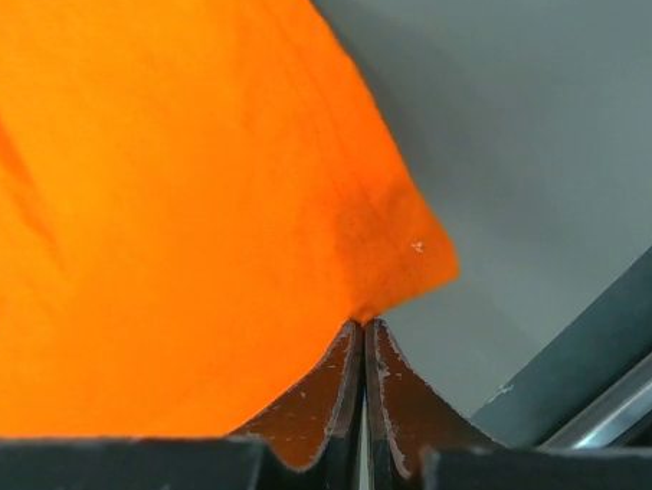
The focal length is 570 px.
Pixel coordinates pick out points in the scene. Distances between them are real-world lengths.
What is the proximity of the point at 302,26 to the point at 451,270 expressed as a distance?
11.5cm

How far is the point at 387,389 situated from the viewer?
0.307ft

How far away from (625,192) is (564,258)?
0.034m

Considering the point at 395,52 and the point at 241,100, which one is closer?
the point at 395,52

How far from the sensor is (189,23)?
244mm

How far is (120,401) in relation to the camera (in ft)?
1.095

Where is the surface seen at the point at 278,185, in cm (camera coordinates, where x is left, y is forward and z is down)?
(2.0, 25.0, -2.6)

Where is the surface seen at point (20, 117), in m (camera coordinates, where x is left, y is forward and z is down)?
(0.153, 0.298, -0.064)

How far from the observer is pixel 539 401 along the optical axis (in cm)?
24.9

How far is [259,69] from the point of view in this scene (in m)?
0.236

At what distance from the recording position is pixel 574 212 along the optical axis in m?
0.212

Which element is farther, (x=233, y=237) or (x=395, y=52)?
(x=233, y=237)

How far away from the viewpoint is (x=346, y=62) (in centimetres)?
22.3

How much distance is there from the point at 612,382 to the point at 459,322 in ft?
0.242

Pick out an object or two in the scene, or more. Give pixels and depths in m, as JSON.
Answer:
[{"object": "fabric", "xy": [107, 160], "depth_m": 0.285}]

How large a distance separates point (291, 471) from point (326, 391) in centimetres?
5.3

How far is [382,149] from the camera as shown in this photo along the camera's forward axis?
22.7cm

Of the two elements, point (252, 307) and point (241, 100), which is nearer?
point (241, 100)
